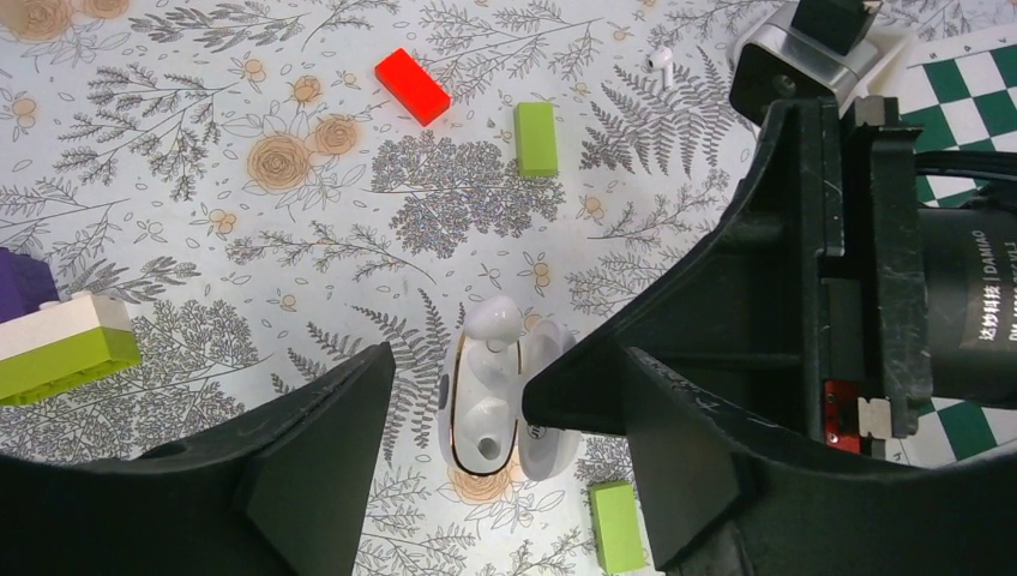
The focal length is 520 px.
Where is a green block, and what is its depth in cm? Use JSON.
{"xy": [535, 113], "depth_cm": 35.7}
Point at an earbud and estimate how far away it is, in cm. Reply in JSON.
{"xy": [662, 57], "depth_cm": 38.2}
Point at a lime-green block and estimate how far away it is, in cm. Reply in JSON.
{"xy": [58, 366], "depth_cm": 27.1}
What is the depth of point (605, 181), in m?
0.37
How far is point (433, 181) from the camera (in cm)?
35.1
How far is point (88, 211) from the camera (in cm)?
31.7
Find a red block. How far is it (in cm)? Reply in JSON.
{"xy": [414, 89], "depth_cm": 34.9}
